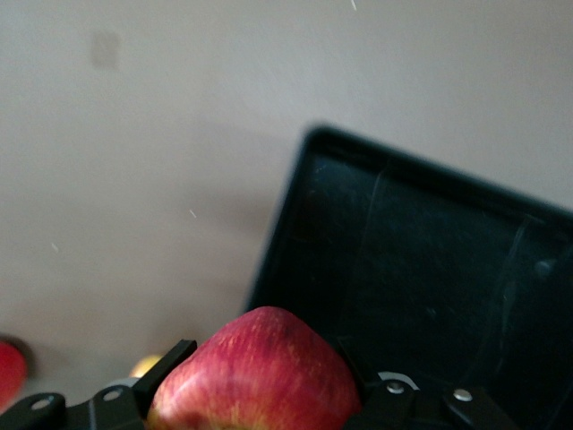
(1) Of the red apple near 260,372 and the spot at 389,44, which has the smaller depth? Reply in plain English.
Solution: In the depth comparison of the red apple near 260,372 and the spot at 389,44, the closer one is the red apple near 260,372.
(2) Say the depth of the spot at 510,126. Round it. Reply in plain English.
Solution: The camera sees the spot at 510,126 at a depth of 29 cm.
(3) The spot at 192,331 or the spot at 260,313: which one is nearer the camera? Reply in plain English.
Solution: From the camera's viewpoint, the closer of the spot at 192,331 and the spot at 260,313 is the spot at 260,313.
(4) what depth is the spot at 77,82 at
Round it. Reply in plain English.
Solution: The spot at 77,82 appears at a camera distance of 31 cm.
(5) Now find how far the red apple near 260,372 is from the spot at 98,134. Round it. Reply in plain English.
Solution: The vector from the spot at 98,134 to the red apple near 260,372 has a length of 30 cm.
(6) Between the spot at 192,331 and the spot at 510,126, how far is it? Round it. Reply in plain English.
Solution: A straight line from the spot at 510,126 to the spot at 192,331 would be 34 cm long.
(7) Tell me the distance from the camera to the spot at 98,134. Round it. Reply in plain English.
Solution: The spot at 98,134 appears at a camera distance of 32 cm.
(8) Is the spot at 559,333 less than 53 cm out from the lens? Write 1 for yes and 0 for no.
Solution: 1
